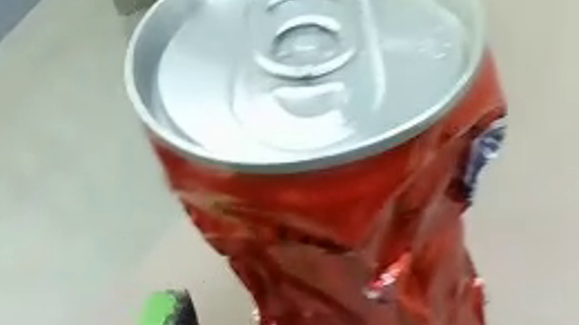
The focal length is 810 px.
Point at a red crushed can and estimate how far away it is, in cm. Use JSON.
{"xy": [312, 83], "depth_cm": 10.6}
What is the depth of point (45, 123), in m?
1.371
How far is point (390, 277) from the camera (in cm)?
11.4
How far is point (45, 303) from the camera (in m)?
1.159
